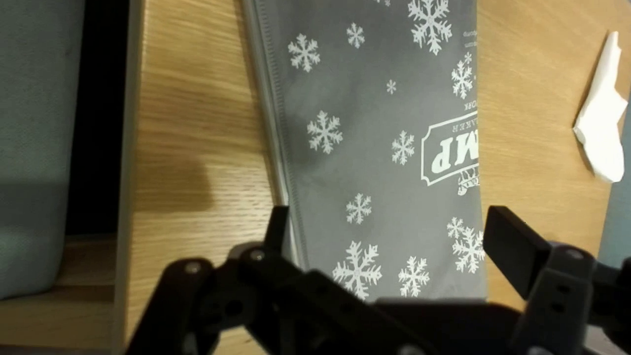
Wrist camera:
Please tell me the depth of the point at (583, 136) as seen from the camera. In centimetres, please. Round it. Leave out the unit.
44
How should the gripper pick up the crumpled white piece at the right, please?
Please pinch it lightly, as it looks thin and could tear.
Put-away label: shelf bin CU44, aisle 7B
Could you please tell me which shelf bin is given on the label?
Bin CU44
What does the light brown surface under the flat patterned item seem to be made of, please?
Wood, or a wood-look material
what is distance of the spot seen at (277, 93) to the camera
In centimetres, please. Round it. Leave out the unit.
19
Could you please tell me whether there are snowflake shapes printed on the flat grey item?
Yes, white snowflakes are printed across it.
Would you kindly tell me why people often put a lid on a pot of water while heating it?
A lid keeps the heat in, so the water boils sooner.
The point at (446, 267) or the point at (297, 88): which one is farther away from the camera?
point at (446, 267)
